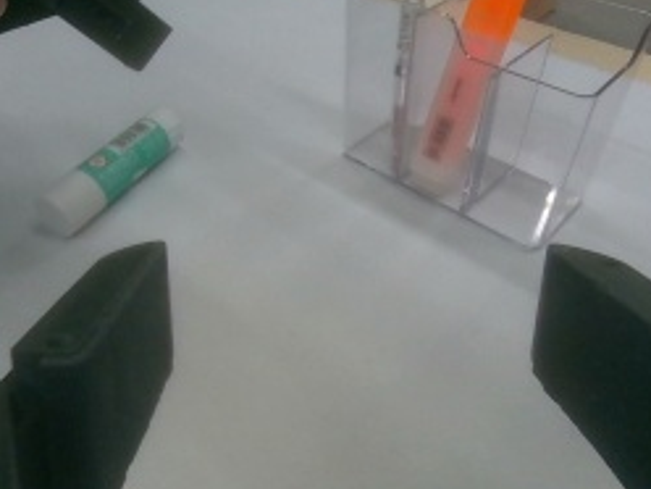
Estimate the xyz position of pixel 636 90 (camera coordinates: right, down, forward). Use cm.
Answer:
(21.6, -10.7, 40.4)

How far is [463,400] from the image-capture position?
22.8 cm

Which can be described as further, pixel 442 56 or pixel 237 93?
pixel 237 93

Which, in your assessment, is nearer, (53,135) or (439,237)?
(439,237)

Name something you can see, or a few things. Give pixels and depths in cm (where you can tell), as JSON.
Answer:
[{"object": "upright orange highlighter", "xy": [473, 53]}, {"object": "clear organizer", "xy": [507, 93]}, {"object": "pen", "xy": [410, 14], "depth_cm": 25.7}]

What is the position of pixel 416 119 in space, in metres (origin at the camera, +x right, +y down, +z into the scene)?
(0.045, -0.063, 0.289)

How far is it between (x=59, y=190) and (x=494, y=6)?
23.0 cm

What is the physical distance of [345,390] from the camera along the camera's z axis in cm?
23.0

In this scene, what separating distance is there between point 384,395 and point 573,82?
0.177 metres

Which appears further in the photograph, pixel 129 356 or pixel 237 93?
pixel 237 93

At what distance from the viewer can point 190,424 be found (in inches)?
8.56

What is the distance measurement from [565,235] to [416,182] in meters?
0.081

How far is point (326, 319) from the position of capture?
0.255 meters

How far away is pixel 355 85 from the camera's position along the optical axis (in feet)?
1.003

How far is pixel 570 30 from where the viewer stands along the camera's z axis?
0.893 ft

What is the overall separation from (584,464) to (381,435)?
73 mm

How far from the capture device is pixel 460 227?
0.300 metres

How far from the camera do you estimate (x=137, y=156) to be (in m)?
0.312
